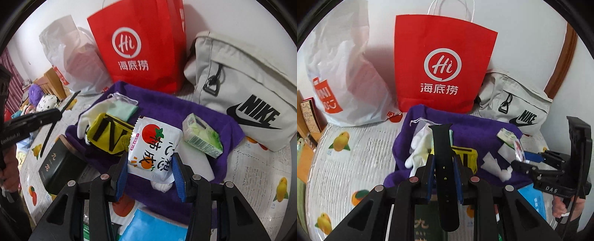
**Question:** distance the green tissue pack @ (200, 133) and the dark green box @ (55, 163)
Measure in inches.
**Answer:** 10.5 inches

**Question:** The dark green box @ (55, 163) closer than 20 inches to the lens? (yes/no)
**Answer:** yes

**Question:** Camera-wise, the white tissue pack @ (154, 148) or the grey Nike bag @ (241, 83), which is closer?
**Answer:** the white tissue pack

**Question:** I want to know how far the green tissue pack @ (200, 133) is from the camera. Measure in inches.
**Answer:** 5.9 inches

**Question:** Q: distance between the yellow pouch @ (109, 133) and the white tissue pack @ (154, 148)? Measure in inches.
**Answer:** 5.6 inches

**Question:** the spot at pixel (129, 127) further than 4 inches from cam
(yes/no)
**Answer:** yes

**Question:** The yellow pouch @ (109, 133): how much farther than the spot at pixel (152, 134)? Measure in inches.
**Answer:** 4.2 inches

